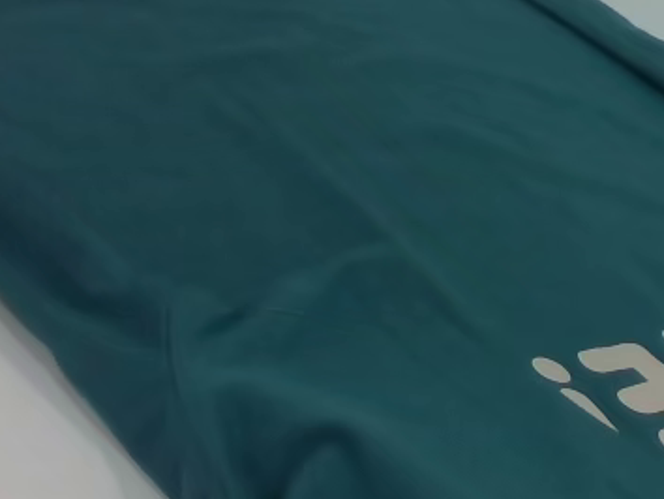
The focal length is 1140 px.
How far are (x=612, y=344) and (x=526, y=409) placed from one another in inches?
2.33

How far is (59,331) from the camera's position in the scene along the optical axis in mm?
326

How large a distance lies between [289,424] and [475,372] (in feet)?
0.227

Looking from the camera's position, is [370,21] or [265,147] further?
[370,21]

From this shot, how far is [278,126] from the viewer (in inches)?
18.93

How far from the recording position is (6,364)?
1.035ft

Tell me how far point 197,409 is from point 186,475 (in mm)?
27

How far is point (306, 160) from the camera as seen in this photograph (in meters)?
0.457

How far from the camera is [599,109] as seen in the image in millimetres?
579

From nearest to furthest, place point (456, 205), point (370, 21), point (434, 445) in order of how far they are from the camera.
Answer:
point (434, 445), point (456, 205), point (370, 21)

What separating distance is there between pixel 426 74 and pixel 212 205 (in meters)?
0.197

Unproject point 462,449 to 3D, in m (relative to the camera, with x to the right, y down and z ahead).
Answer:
(0.036, 0.055, 0.311)

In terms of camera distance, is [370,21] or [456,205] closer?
[456,205]

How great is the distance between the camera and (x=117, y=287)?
0.352 m

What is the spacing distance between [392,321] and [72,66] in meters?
0.203

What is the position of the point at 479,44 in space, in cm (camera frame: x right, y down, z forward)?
(8.1, -11.3, 62.9)

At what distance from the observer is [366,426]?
30.8 cm

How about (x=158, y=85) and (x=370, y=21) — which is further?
(x=370, y=21)

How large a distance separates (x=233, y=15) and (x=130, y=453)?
337 mm

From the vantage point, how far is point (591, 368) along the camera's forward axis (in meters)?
0.362

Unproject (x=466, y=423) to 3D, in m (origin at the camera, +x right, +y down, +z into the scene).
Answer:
(0.038, 0.050, 0.323)

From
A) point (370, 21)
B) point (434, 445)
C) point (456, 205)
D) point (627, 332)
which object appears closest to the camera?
point (434, 445)

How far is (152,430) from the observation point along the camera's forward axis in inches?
11.57
